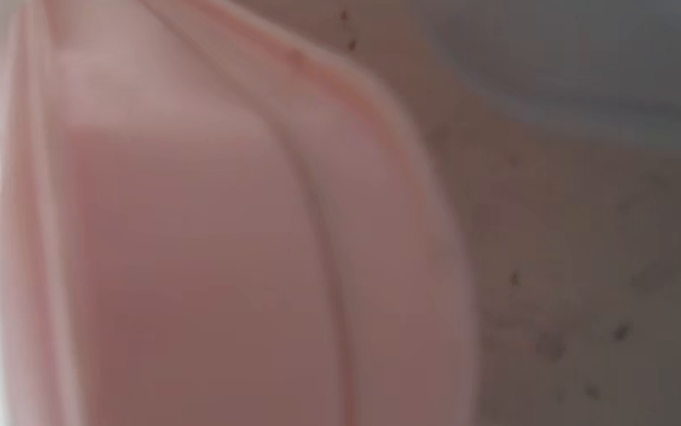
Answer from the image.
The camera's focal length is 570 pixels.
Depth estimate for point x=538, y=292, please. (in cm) 8.6
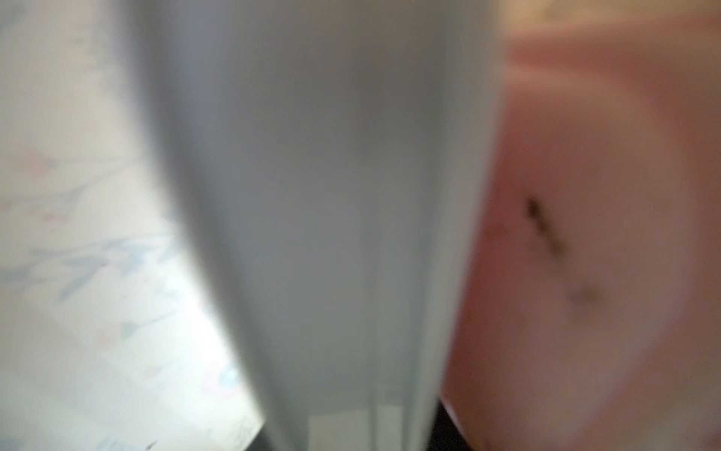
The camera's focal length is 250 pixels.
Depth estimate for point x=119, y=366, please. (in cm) 10.8
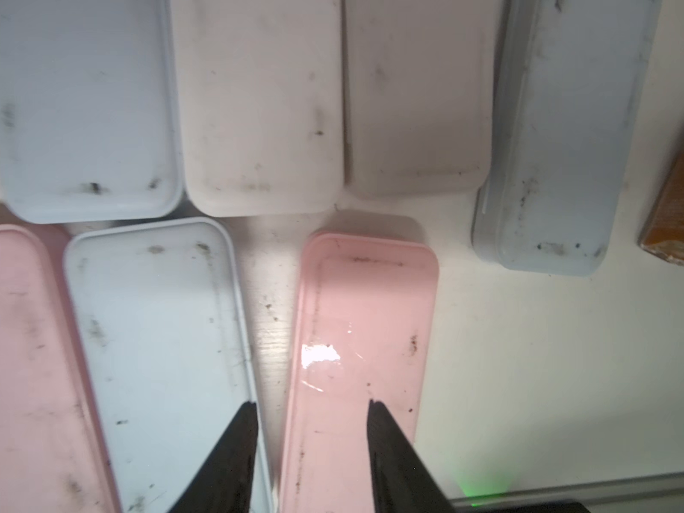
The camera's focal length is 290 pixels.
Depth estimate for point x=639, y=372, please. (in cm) 28.4
